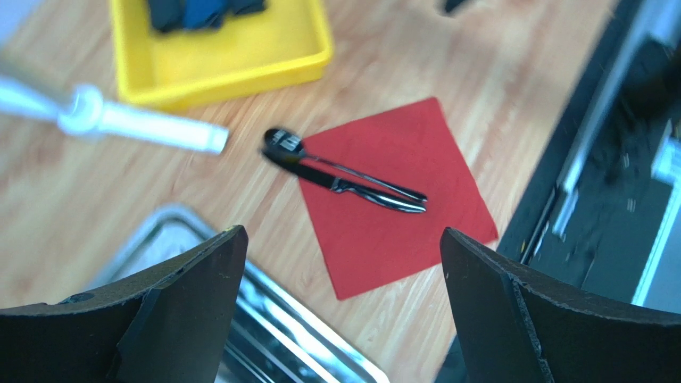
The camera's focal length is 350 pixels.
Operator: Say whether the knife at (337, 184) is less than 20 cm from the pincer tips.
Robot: No
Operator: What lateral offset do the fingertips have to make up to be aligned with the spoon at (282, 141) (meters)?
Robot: Left: 0.077 m
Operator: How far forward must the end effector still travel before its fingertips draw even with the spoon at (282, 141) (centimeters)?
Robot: About 23.7 cm
